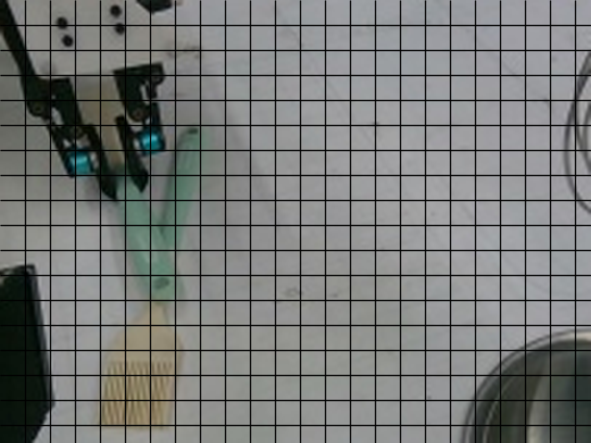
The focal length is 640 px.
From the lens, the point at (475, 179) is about 37.6 cm away.
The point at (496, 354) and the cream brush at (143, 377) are 16.1 cm apart.
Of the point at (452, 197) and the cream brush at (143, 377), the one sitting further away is the point at (452, 197).
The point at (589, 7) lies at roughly 51.7 cm from the camera.
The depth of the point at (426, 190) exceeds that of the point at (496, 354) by 7.8 cm.
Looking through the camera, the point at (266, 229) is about 34.9 cm away.
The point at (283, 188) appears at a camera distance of 37.1 cm.
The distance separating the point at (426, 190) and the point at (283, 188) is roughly 8.2 cm.
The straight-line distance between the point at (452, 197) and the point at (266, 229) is 10.9 cm.
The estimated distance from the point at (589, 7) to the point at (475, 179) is 23.9 cm.
